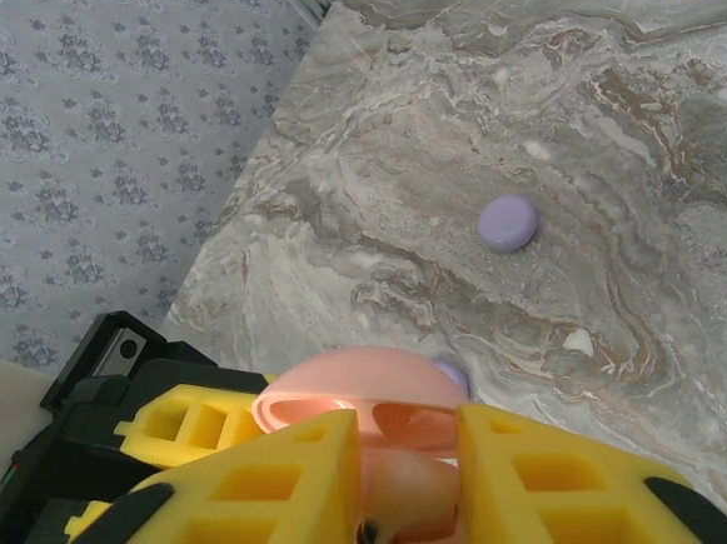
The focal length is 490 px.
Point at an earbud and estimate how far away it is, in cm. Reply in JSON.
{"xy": [407, 494], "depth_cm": 9.3}
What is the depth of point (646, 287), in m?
0.340
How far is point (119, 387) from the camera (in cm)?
13.7
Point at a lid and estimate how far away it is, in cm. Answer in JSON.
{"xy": [357, 394], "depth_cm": 9.3}
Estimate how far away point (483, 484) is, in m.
0.070
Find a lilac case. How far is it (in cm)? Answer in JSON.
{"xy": [508, 223], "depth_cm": 40.2}
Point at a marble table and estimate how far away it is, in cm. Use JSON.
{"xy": [651, 131], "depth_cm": 38.7}
